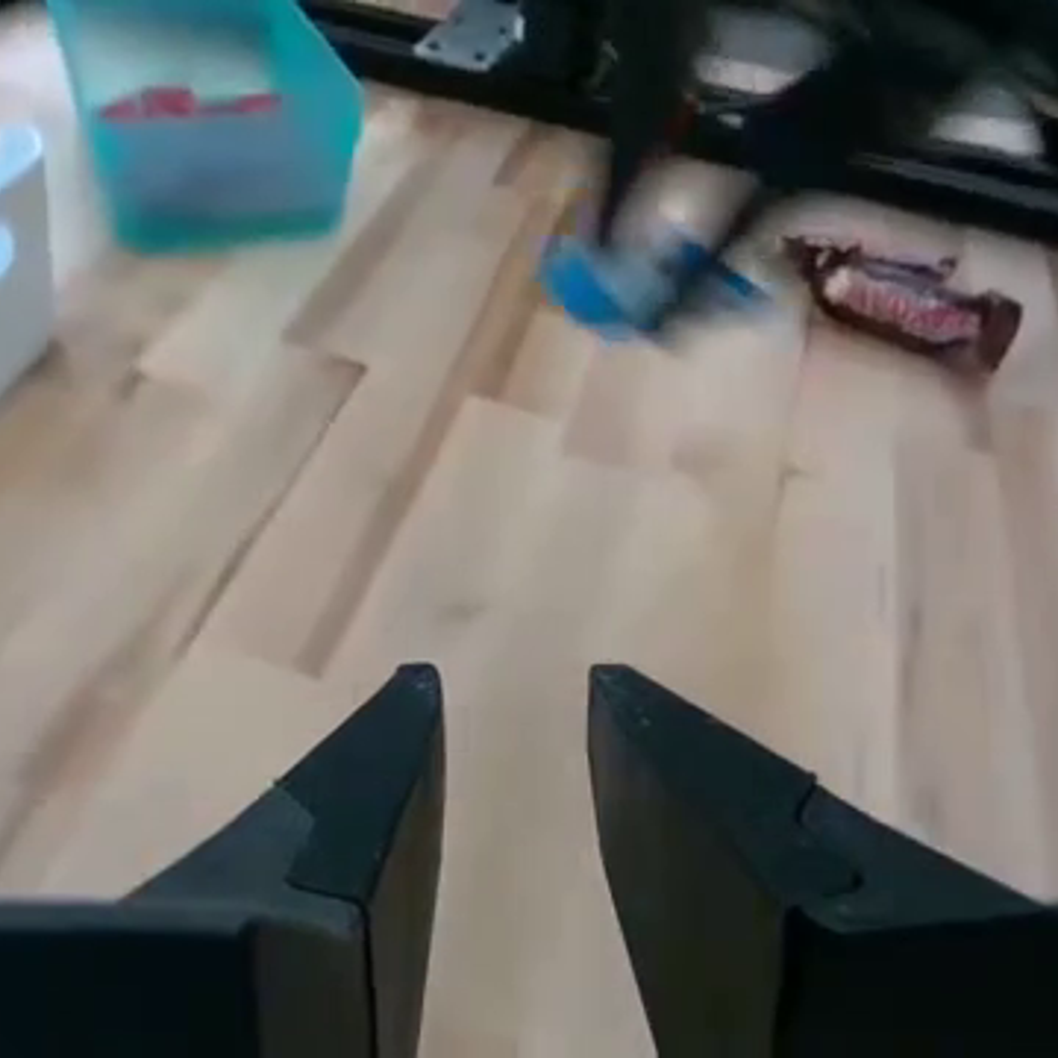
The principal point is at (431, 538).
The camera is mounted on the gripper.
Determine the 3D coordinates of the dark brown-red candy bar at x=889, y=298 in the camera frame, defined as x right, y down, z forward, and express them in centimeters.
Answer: (21.7, -11.4, 44.9)
